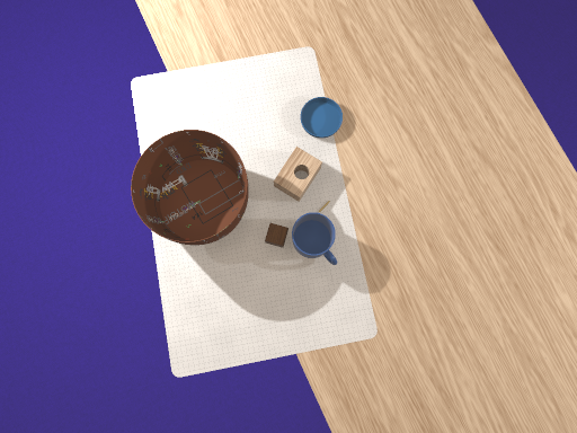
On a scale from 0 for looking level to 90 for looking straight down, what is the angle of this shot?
roughly 79°
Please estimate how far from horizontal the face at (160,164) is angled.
roughly 82°
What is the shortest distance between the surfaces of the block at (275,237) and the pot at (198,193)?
roughly 0.05 metres
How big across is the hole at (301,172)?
roughly 0.03 metres
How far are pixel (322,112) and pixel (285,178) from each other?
roughly 0.18 metres
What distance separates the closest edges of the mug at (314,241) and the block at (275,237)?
roughly 0.01 metres
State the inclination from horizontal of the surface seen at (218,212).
roughly 0°
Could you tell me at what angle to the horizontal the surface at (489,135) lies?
roughly 0°
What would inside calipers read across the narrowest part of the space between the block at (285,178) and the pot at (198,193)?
roughly 0.05 metres
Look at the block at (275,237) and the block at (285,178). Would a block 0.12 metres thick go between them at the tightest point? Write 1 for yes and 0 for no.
0
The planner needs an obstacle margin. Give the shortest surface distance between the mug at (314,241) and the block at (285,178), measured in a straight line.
roughly 0.04 metres
